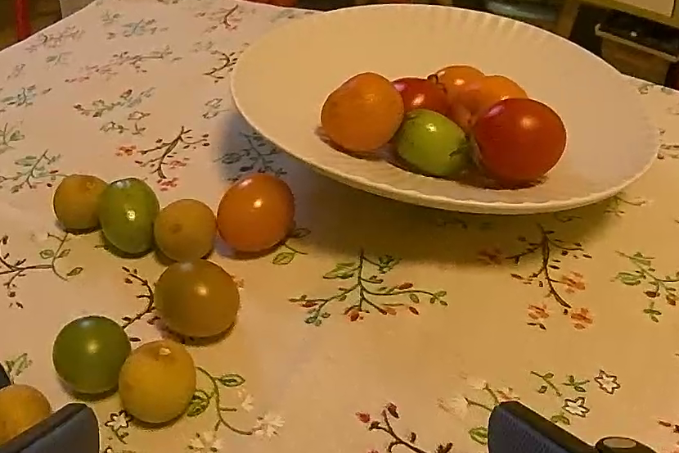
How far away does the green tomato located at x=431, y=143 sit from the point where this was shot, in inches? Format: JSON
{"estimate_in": 10.0}

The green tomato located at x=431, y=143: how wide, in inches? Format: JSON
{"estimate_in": 1.3}

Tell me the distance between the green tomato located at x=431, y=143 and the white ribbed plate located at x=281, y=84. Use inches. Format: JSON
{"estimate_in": 3.5}

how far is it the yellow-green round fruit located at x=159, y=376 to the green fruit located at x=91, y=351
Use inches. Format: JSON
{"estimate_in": 1.1}

